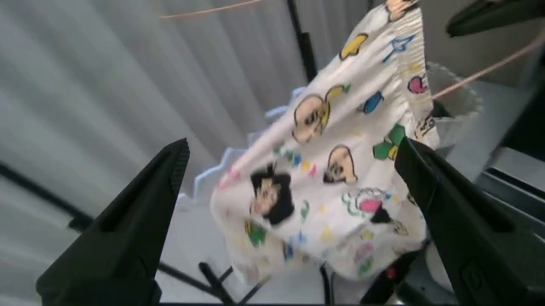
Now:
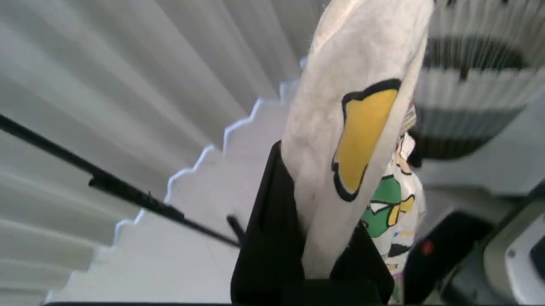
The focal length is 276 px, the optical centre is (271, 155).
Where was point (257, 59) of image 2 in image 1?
[226, 110]
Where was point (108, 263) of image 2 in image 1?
out of view
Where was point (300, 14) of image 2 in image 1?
[263, 71]
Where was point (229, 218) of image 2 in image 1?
[201, 265]
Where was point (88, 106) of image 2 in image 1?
[57, 157]
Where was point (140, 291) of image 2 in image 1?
out of view
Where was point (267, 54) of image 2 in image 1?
[236, 106]
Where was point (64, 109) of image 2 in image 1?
[31, 160]
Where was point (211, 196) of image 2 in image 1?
[182, 245]
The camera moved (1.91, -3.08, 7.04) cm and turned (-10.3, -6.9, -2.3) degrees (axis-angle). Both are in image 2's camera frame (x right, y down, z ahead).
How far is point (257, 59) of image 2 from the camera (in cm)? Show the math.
Match in image 1: (226, 110)
Lens distortion: small
Corrected for the turn = (226, 110) rotated by (10.3, 6.9, 2.3) degrees = (261, 57)
Disparity in x = 261 - 257 = 4 px, too small to triangulate
Depth by eye ~ 130.8 cm
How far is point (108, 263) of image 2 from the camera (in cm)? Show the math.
Match in image 1: out of view, so can't triangulate
Depth by eye ~ 141.1 cm
